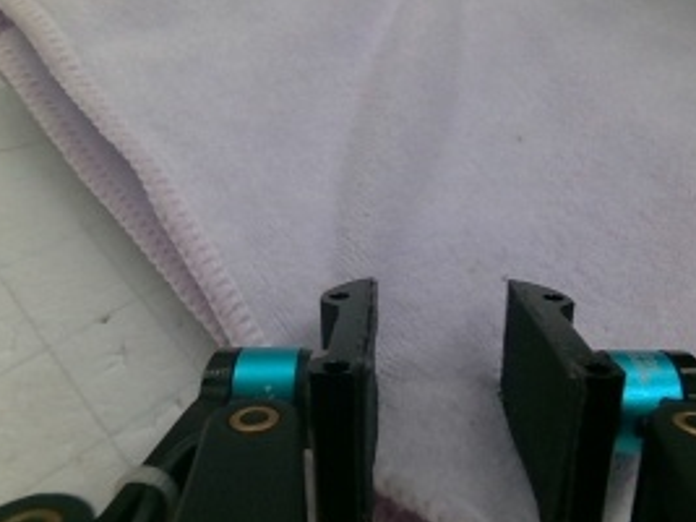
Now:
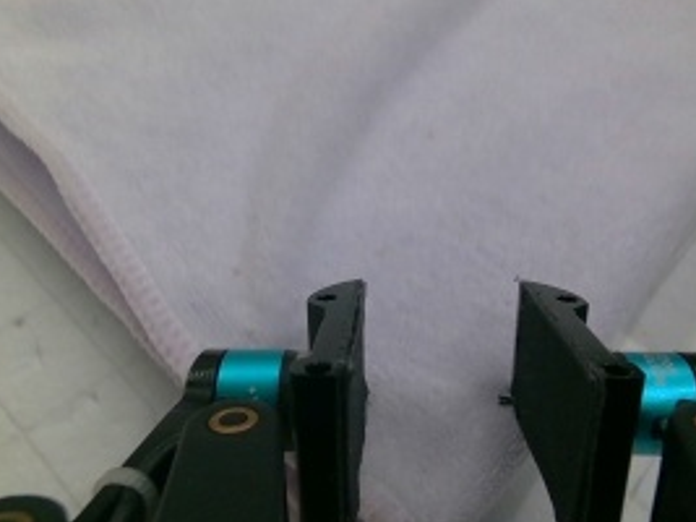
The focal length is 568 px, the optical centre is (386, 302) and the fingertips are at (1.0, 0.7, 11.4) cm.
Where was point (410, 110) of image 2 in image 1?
[498, 112]
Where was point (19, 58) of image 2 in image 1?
[109, 53]
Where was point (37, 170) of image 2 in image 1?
[125, 170]
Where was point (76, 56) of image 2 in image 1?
[164, 49]
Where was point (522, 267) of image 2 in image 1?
[623, 292]
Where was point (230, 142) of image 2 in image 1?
[317, 141]
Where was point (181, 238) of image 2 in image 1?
[268, 241]
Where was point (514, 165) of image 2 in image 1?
[611, 174]
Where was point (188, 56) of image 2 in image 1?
[275, 48]
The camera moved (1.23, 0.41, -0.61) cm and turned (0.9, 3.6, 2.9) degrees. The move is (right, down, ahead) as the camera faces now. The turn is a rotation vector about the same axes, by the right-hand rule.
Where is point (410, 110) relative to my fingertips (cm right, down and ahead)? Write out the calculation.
Same point in image 1: (498, 112)
Lens distortion: small
Corrected for the turn = (498, 112) rotated by (-0.9, -3.6, -2.9) degrees = (452, 119)
Disparity in x = 452 - 410 = 42 px
Pixels from centre = 452 - 386 = 66 px
Depth = (focal length * move right - pixels from centre * move ahead) / disparity = (568 * 1.23 - 66 * (-0.61)) / 42 = (698.64 - (-40.26)) / 42 = 738.9 / 42 = 17.6 cm
Right of the camera = (x - centre x) * depth / focal length = (410 - 386) * 17.6 / 568 = 0.7 cm
Down from the camera = (y - centre y) * depth / focal length = (110 - 302) * 17.6 / 568 = -5.9 cm
From the fingertips = (right, down, depth) - fingertips = (0.7, -5.9, 17.6) - (1.0, 0.7, 11.4) = (-0.3, -6.6, 6.2) cm
Between the fingers? no
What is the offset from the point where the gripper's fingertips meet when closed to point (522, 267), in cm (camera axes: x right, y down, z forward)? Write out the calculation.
Same point in image 1: (623, 292)
Lens distortion: small
Corrected for the turn = (623, 292) rotated by (-0.9, -3.6, -2.9) degrees = (582, 290)
Disparity in x = 582 - 522 = 60 px
Pixels from centre = 582 - 386 = 196 px
Depth = (focal length * move right - pixels from centre * move ahead) / disparity = (568 * 1.23 - 196 * (-0.61)) / 60 = (698.64 - (-119.56)) / 60 = 818.2 / 60 = 13.6 cm
Right of the camera = (x - centre x) * depth / focal length = (522 - 386) * 13.6 / 568 = 3.3 cm
Down from the camera = (y - centre y) * depth / focal length = (267 - 302) * 13.6 / 568 = -0.8 cm
From the fingertips = (right, down, depth) - fingertips = (3.3, -0.8, 13.6) - (1.0, 0.7, 11.4) = (2.3, -1.5, 2.2) cm
Between the fingers? no
